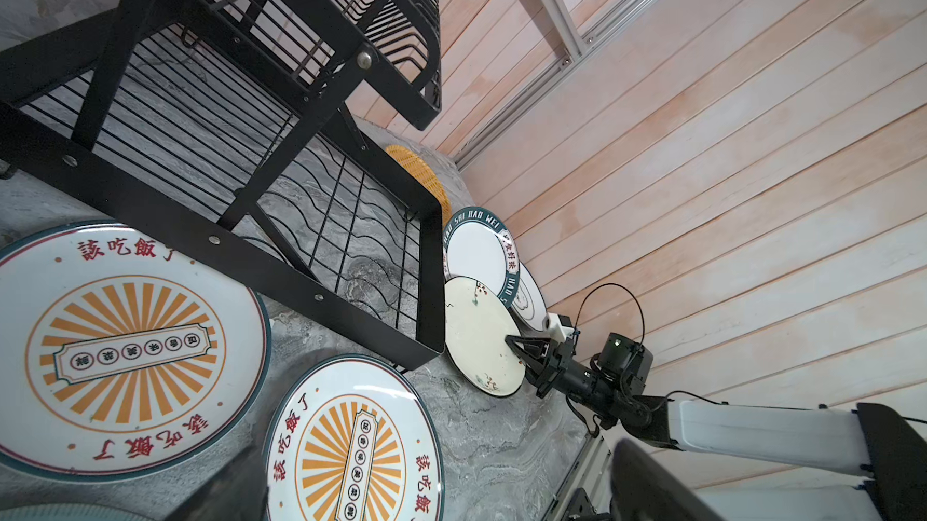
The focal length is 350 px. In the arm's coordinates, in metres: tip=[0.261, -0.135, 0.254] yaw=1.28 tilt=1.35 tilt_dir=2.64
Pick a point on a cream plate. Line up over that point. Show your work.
Cream plate: pixel (110, 344)
Where the gripper would land: below the picture
Error right in the picture ≈ -0.092 m
Error up in the picture ≈ 0.110 m
Picture right, in the arm's axes = (cos(yaw), sin(yaw)) = (cos(1.28), sin(1.28)) = (0.287, 0.958)
Picture up, in the arm's axes = (-sin(yaw), cos(yaw)) = (-0.958, 0.287)
Move = error right × picture right + error up × picture up = -0.092 × (0.287, 0.958) + 0.110 × (-0.958, 0.287) = (-0.132, -0.057) m
Goal = tip + move = (0.261, -0.135) + (-0.132, -0.057) = (0.129, -0.192) m
Distance to move = √((-0.132)² + (-0.057)²) = 0.144 m
Lined up before moving (within 0.02 m)? 0.144 ≥ 0.02, so no
